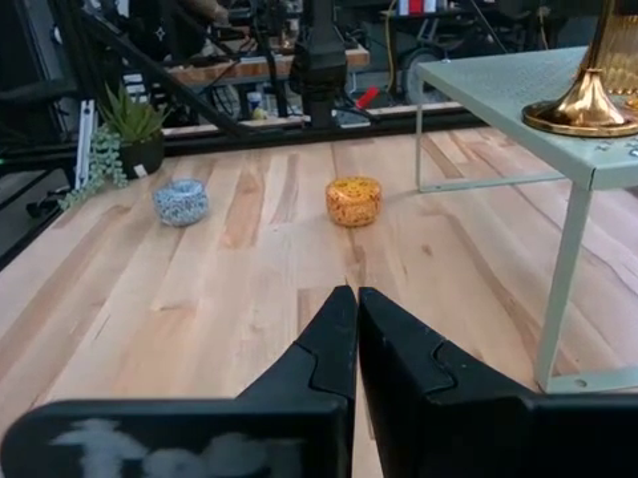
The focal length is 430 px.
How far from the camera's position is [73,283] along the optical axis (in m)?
0.43

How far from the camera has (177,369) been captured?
1.040 feet

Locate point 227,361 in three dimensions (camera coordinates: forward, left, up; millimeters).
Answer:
(319, 67, -90)

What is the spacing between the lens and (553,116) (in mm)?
250

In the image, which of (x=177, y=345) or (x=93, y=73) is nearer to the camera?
(x=177, y=345)

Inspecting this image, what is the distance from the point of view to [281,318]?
0.36m

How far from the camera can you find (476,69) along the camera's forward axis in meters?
0.41

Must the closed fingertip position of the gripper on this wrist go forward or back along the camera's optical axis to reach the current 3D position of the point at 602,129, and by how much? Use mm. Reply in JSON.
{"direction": "forward", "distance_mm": 120}

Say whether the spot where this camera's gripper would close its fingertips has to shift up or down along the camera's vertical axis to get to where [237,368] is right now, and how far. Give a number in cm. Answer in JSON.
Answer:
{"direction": "down", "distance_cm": 7.5}

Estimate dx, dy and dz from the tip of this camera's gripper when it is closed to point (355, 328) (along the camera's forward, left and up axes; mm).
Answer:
(-27, 4, 2)

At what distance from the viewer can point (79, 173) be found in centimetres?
63.2

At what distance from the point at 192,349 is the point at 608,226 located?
412 mm

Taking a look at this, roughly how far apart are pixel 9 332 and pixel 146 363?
143mm

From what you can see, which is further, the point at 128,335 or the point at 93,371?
the point at 128,335

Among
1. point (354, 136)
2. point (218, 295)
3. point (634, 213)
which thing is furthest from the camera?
point (354, 136)

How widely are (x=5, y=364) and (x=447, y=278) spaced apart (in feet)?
1.20

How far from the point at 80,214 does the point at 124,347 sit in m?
0.30

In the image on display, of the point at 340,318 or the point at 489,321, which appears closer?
the point at 340,318

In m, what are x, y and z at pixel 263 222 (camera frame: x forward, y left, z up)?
(0.507, 0.064, 0.019)

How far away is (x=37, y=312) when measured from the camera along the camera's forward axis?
15.42 inches

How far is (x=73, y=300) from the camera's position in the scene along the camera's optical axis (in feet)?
1.32

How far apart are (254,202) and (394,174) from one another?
19.5 cm

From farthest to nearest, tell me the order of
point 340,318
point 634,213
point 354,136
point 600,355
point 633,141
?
1. point 354,136
2. point 634,213
3. point 600,355
4. point 633,141
5. point 340,318

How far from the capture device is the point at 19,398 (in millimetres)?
305

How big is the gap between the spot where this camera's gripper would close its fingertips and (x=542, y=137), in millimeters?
189

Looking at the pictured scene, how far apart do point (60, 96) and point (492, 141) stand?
731 millimetres

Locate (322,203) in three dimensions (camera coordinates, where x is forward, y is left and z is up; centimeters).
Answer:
(53.6, -0.4, 4.3)
